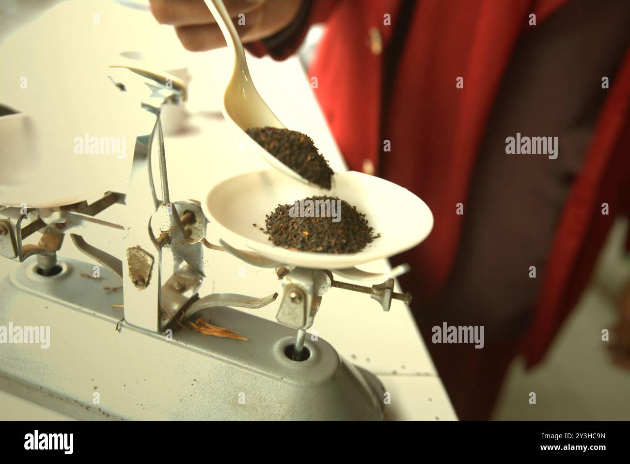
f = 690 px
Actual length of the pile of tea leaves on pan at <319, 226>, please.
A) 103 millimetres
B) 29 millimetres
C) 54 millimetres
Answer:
C
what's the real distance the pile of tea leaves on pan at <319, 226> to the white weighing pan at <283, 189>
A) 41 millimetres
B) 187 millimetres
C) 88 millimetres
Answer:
A
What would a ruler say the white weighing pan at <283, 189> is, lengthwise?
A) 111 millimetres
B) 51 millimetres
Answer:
A
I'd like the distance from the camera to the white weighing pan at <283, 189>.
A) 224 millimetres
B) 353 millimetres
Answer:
B
